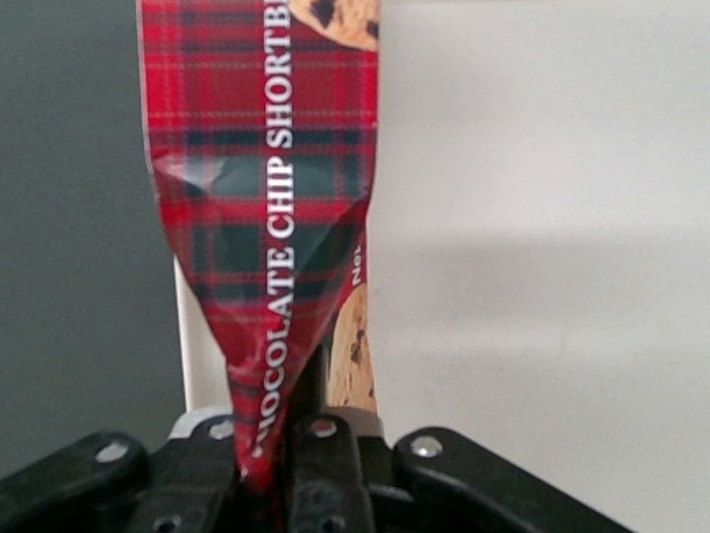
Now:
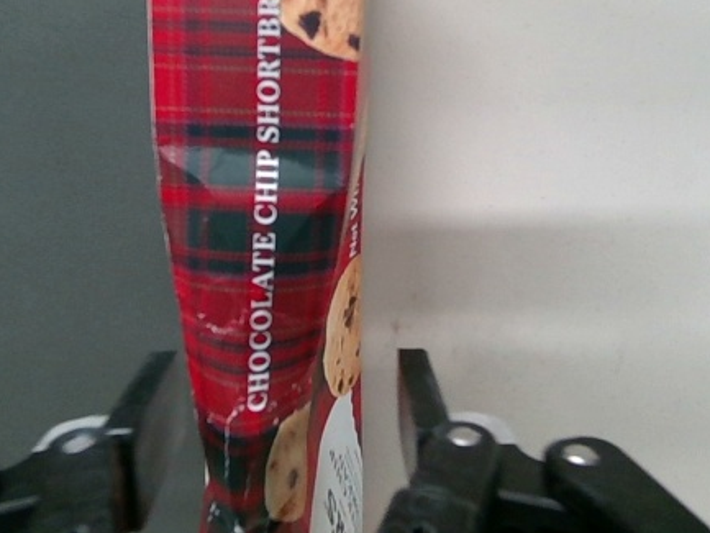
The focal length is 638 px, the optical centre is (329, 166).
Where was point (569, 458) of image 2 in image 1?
on the gripper
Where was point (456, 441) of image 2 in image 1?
on the gripper
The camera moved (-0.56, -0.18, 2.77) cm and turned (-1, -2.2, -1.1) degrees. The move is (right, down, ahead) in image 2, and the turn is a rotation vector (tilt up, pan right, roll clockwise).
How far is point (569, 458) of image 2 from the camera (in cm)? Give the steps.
Match in image 1: it moves with the camera, so can't triangulate
Depth ≈ 10.4 cm
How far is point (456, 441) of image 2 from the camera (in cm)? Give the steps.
Match in image 1: it moves with the camera, so can't triangulate
Depth ≈ 11.1 cm
